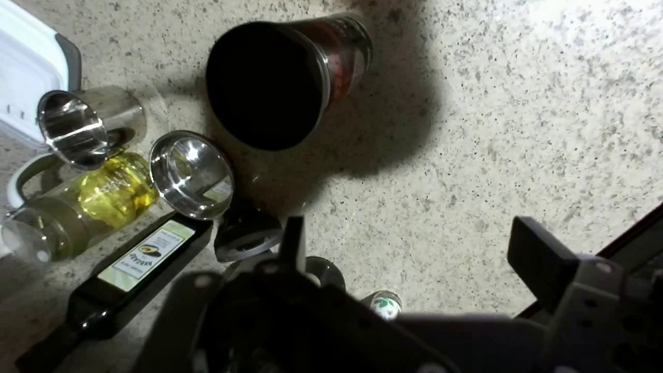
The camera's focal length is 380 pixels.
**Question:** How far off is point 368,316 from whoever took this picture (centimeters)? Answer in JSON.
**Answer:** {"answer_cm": 8.8}

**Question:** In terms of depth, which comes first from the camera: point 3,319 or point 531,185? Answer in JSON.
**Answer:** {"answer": "point 531,185"}

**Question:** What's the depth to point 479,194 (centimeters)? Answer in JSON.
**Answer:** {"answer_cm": 45.1}

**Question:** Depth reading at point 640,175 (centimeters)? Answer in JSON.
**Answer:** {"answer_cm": 39.7}

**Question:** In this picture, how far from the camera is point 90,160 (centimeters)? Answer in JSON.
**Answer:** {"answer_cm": 49.6}

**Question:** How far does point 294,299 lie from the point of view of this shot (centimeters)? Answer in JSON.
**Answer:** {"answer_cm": 9.4}

